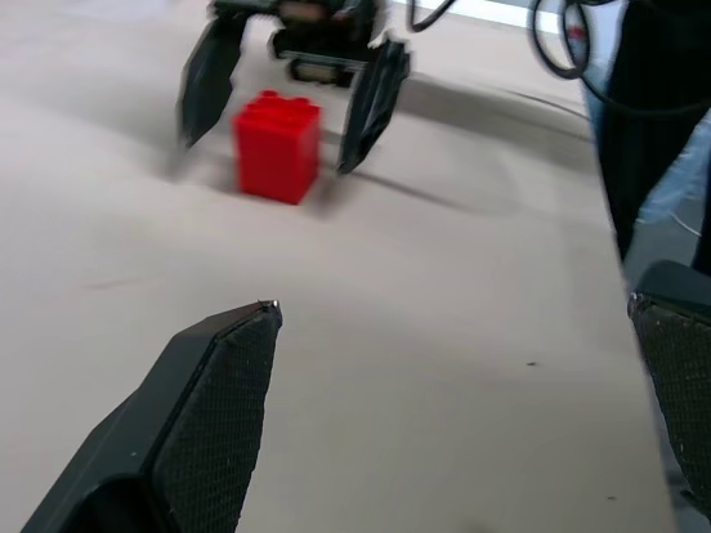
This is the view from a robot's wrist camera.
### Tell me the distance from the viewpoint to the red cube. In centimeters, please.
About 22.0 centimetres.

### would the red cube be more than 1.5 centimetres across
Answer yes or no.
Yes.

